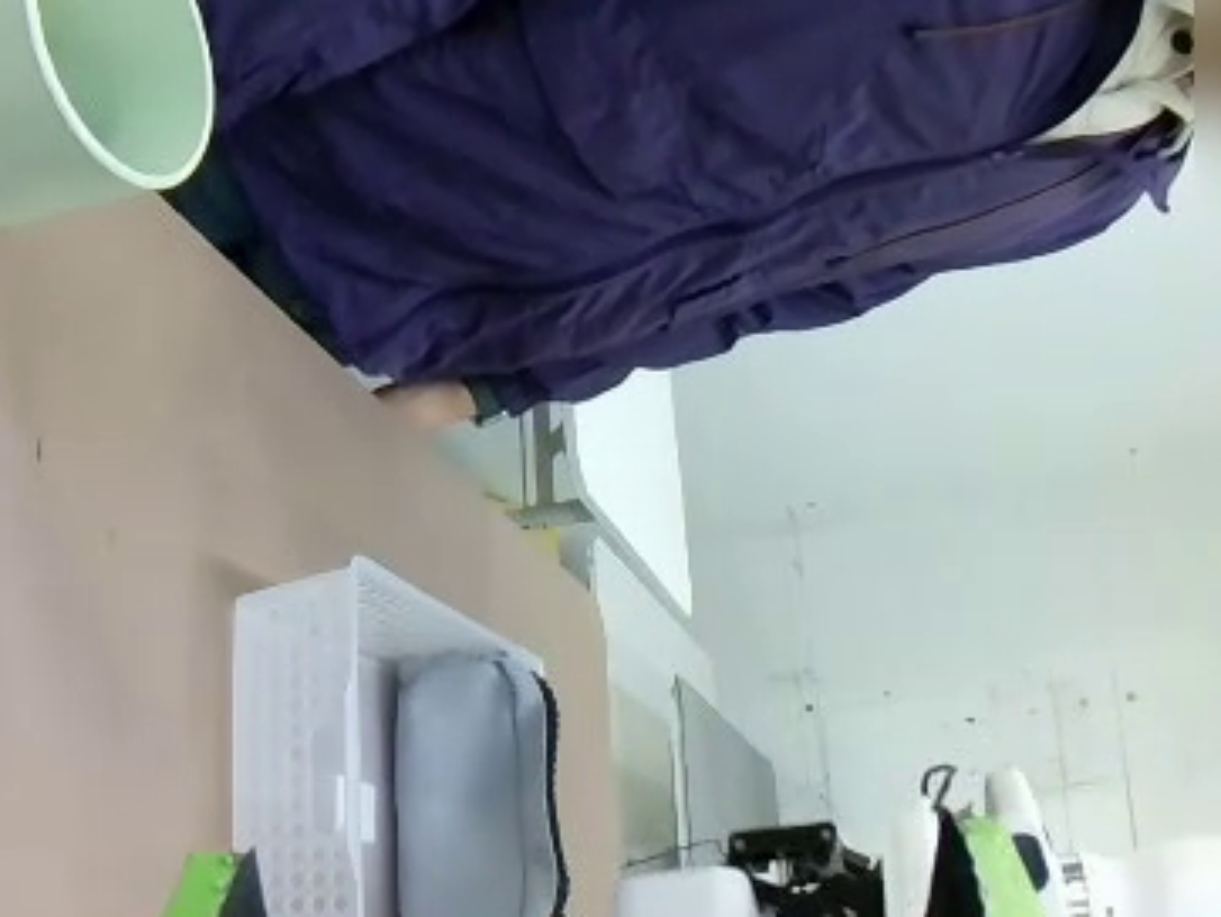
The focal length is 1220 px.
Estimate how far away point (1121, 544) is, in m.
3.360
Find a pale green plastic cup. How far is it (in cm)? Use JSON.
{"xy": [38, 85], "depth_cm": 27.1}
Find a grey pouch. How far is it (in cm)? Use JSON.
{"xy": [480, 861], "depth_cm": 70.6}
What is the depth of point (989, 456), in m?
3.498
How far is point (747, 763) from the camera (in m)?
2.447
